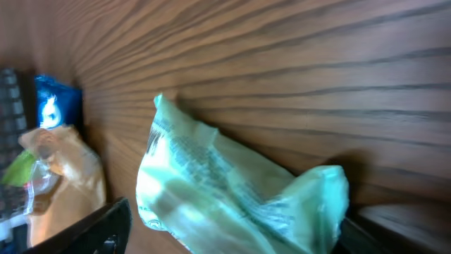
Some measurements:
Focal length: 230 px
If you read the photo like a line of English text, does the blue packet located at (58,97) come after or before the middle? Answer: before
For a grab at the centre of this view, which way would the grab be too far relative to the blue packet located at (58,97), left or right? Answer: right
